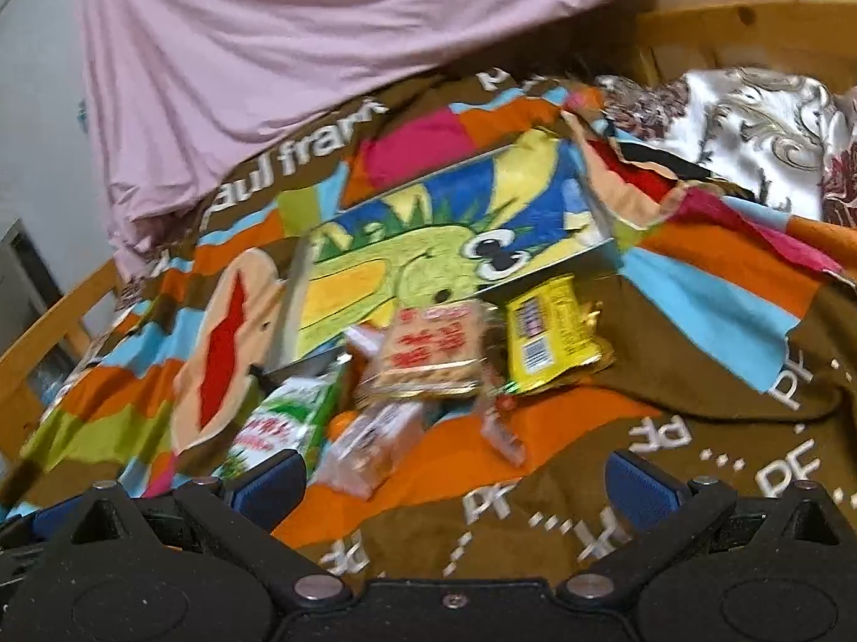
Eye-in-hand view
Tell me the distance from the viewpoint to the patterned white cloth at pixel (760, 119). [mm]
The distance between the lens and the patterned white cloth at pixel (760, 119) is 286 mm.
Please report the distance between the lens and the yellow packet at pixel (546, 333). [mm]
The depth of the yellow packet at pixel (546, 333) is 284 mm.
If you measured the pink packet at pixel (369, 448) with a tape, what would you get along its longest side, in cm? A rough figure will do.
Taking its longest dimension, the pink packet at pixel (369, 448) measures about 7 cm.
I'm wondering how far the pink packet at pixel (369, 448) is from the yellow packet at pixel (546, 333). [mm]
The straight-line distance between the yellow packet at pixel (546, 333) and the pink packet at pixel (369, 448) is 128 mm.
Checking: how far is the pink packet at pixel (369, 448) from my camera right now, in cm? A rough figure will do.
The estimated depth of the pink packet at pixel (369, 448) from the camera is 27 cm.
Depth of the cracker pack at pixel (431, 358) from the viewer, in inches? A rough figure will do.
The depth of the cracker pack at pixel (431, 358) is 12 in.
